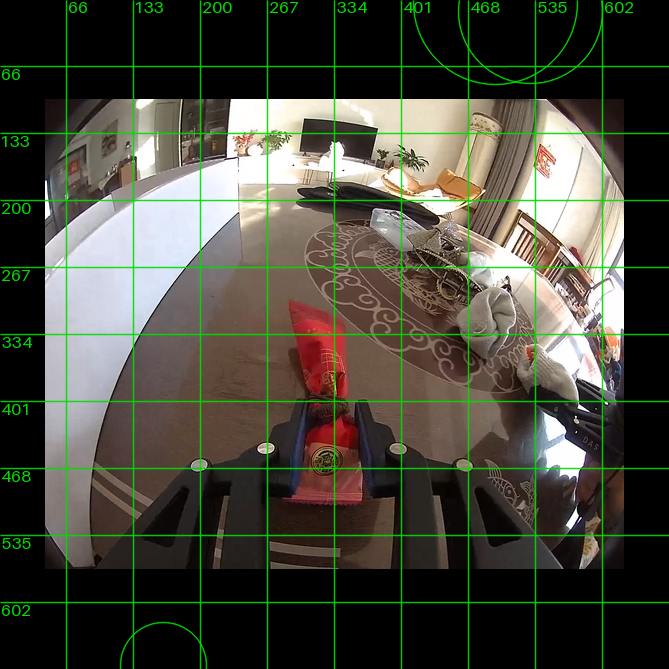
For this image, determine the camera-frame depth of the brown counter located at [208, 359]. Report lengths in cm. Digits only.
14.0
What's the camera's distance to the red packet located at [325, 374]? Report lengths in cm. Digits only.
11.6
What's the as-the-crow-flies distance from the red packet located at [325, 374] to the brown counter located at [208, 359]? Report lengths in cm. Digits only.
8.7
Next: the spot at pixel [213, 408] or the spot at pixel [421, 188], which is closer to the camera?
spot at pixel [213, 408]
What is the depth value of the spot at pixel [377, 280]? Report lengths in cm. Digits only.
22.1
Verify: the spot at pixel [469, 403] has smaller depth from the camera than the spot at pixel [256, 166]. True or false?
true
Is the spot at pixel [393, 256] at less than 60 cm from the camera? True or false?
true
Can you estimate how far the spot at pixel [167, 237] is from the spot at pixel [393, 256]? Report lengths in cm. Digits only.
26.1
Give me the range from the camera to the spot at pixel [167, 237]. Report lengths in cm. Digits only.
14.3
